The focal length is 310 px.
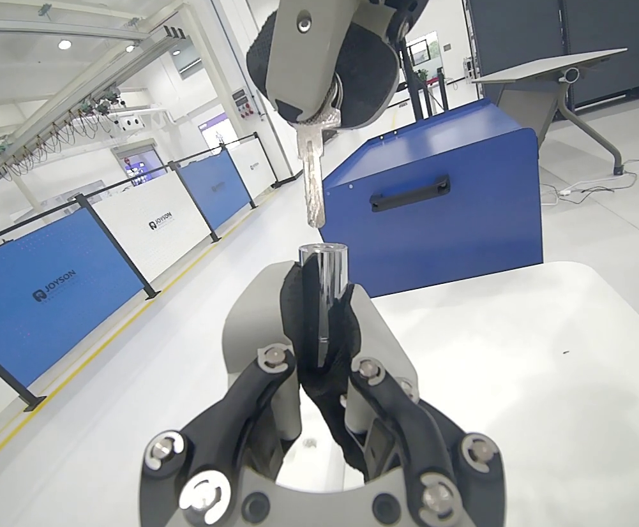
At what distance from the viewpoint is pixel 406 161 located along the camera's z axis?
1.868ft

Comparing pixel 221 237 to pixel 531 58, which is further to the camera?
pixel 221 237

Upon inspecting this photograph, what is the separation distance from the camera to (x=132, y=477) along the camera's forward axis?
1.187 metres

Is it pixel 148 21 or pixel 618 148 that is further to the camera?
pixel 148 21

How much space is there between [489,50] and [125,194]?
4213mm

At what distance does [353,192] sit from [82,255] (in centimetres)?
320.6

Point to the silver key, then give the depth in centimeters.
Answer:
[314, 174], 12.9 centimeters

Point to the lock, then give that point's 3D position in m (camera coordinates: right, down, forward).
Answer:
(322, 298), at (0.001, 0.014, 0.120)

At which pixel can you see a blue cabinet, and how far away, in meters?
(438, 207), 0.559 meters

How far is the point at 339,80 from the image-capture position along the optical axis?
12.2 cm

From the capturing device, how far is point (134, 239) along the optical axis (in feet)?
11.124

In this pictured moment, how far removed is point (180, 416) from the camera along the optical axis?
1431mm

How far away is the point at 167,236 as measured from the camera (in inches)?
150.37

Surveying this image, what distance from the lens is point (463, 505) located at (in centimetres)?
5.8

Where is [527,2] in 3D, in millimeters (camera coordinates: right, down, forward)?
(2038, -2578, 2961)

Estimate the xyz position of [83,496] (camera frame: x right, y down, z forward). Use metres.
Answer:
(-1.036, 1.012, 1.182)

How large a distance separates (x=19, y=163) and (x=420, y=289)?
651.8 centimetres

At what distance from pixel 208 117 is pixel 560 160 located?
5.956 meters

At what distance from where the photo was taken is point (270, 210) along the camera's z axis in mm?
4981

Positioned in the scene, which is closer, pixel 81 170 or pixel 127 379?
pixel 127 379
